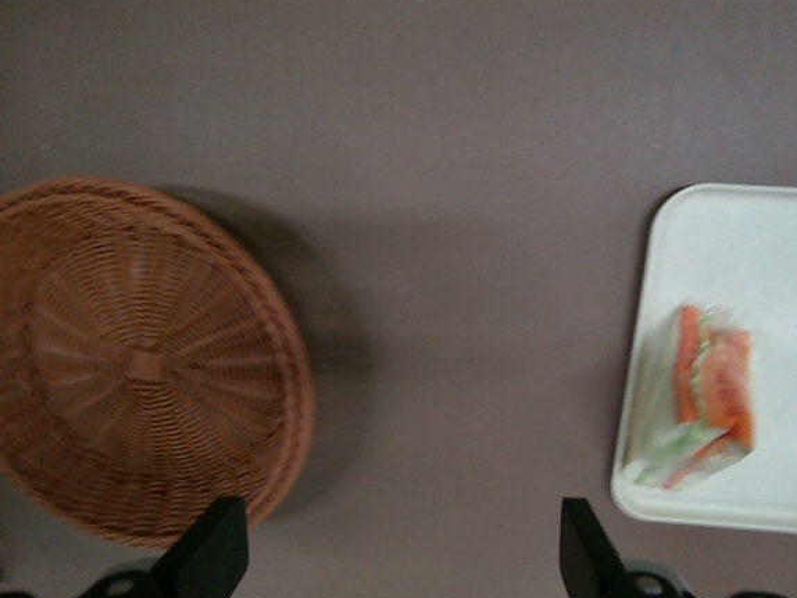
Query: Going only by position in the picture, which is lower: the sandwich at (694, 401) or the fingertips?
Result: The fingertips are lower in the picture.
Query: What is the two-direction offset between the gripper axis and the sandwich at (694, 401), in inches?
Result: The alignment correction needed for the sandwich at (694, 401) in the tool frame is 6.9 in to the right and 1.0 in down.
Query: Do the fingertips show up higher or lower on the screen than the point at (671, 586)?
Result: In the photo, the fingertips appear higher than the point at (671, 586).
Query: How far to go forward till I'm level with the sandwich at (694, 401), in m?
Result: 0.189 m from the fingertips.
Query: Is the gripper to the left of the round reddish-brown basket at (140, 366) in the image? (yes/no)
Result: no
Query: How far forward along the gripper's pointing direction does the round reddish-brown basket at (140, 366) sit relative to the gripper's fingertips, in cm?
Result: 27.8 cm.
